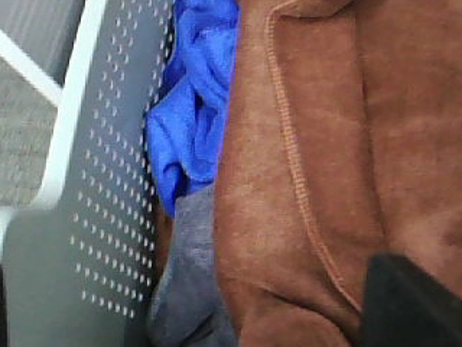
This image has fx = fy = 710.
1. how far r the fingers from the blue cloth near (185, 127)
27.7 cm, roughly.
